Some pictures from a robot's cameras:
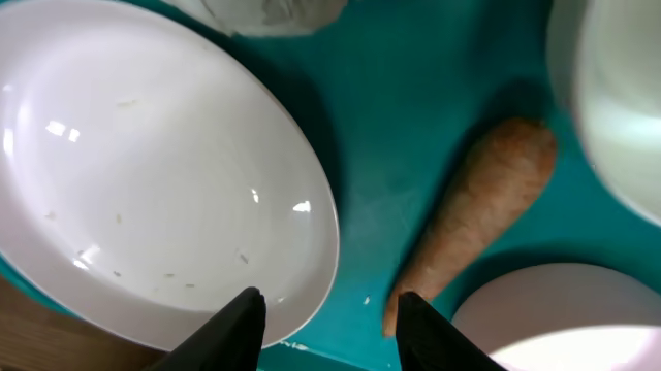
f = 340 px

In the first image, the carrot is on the right.
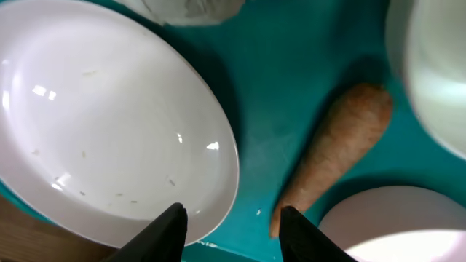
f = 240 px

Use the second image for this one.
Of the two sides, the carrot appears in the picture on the right.
